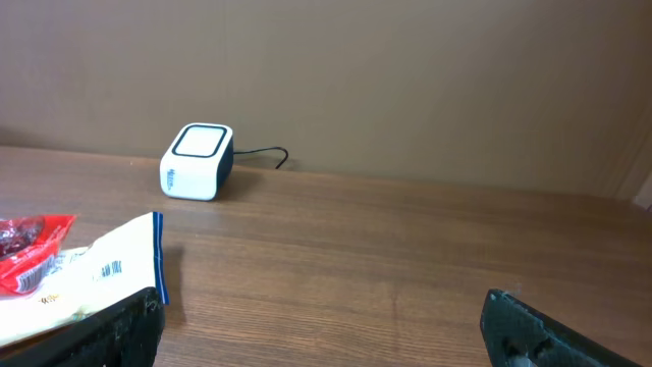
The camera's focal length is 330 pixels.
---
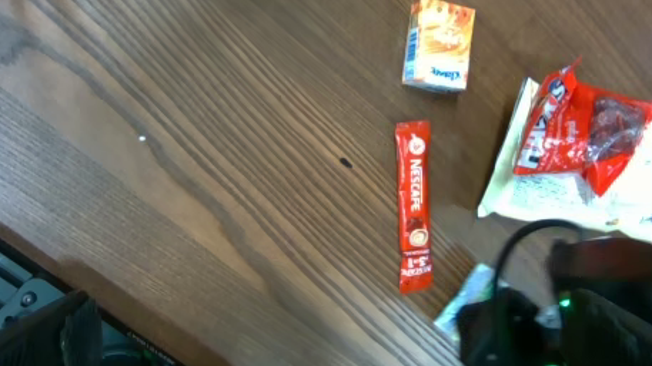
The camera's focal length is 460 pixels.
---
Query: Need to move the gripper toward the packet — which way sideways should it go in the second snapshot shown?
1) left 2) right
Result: 2)
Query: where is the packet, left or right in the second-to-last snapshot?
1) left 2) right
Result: 1)
